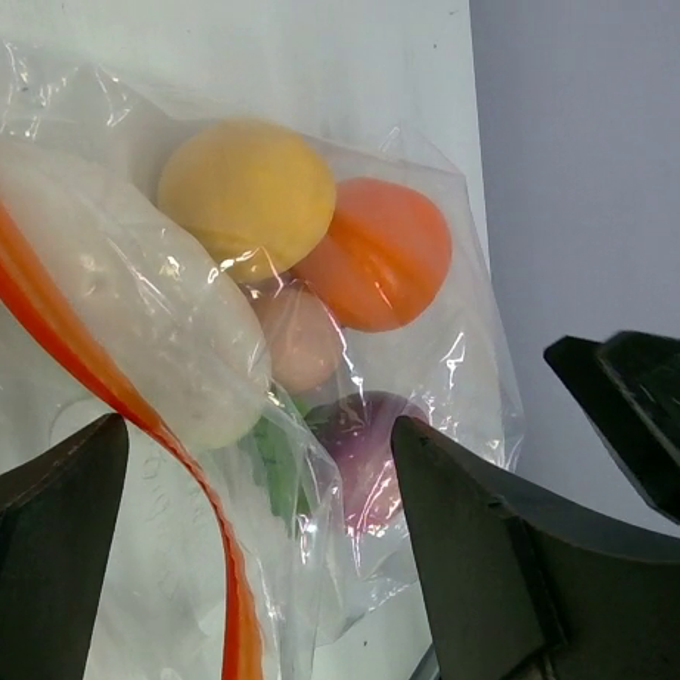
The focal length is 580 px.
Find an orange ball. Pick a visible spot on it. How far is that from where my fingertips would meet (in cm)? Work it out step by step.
Where the fingertips would meet: at (263, 434), depth ≈ 14.9 cm
Orange ball: at (378, 269), depth ≈ 25.3 cm
Forward = object depth − fingertip depth = 25.3 − 14.9 = 10.4 cm
Right of the fingertips ≈ 4.9 cm
Down from the fingertips ≈ -5.9 cm
Distance = √(forward² + right² + down²) = √(10.4² + 4.9² + (-5.9)²) = 12.9 cm
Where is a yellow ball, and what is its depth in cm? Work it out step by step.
Position in the image: (247, 185)
Opposite edges: (193, 137), (310, 249)
Size in pixels = √((310 − 193)² + (249 − 137)²) = 162 px
True size ≈ 6.0 cm
Distance from the camera = focal length × true size ÷ size in pixels = 580 × 6.0 ÷ 162 = 21.5 cm
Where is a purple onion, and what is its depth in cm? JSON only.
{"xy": [351, 427], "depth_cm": 27.5}
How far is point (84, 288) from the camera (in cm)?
15.3
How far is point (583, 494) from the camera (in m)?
0.632
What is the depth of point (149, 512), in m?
0.223
